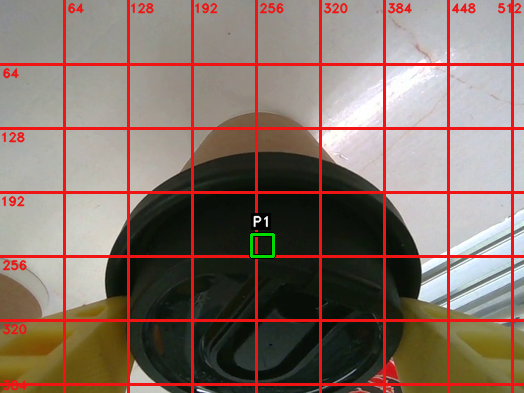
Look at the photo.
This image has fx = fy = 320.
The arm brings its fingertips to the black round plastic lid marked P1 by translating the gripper one millimetre left, thirty-three millimetres up and thirteen millimetres back.
